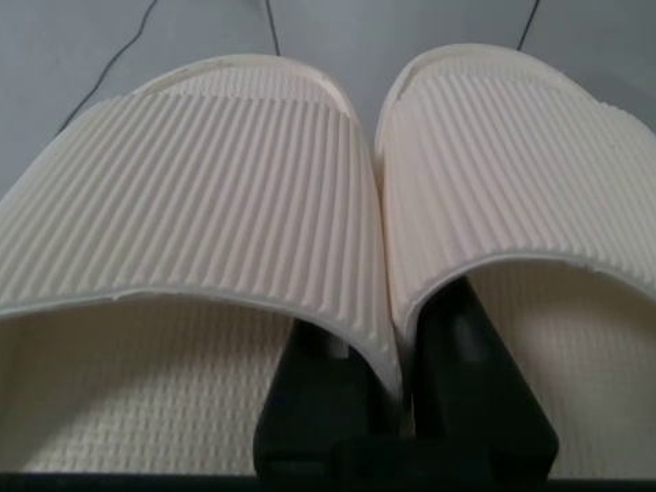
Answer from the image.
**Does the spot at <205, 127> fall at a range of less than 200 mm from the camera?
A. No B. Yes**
B. Yes

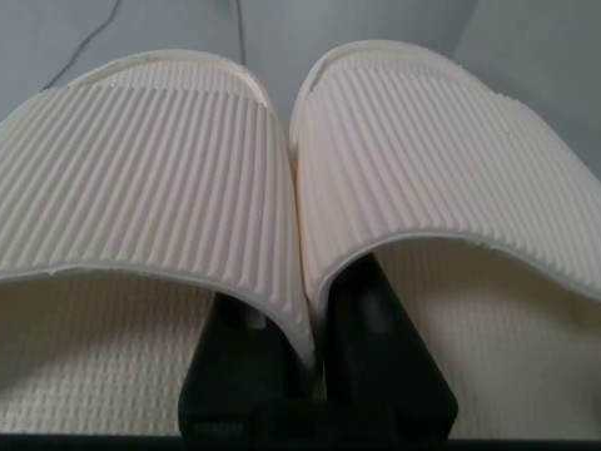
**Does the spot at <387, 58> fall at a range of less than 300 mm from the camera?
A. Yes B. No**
A. Yes

